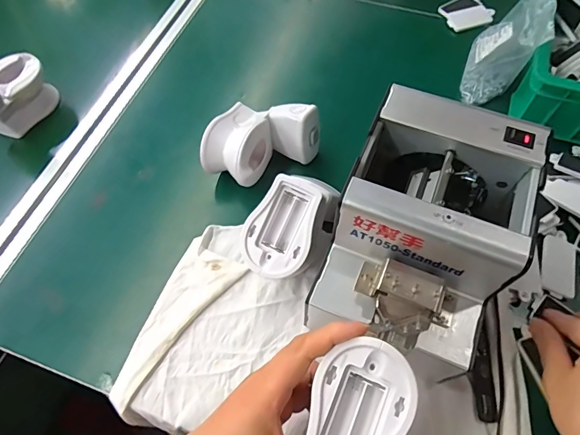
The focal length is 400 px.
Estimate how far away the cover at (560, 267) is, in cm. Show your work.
Edges: (560, 237), (558, 298)
Real size ≈ 5.9 cm
Apparent size = √((560 − 558)² + (298 − 237)²) = 61 px
Distance = focal length × real size / apparent size = 400 × 5.9 / 61 = 38.7 cm
